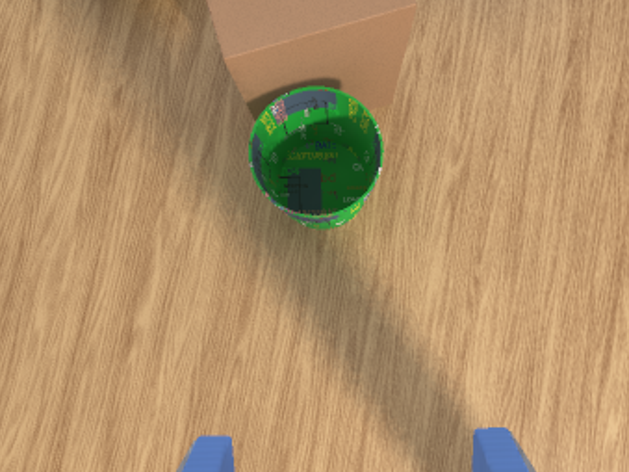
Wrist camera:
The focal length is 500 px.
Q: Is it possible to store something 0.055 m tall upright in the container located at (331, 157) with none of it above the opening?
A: yes
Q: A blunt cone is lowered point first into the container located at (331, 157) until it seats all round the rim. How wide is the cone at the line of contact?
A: 0.089 m
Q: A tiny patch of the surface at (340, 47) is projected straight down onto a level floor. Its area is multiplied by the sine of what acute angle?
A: 0 deg
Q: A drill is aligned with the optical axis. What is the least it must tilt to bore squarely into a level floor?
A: 7 deg
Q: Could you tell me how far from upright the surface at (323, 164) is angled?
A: 90 deg
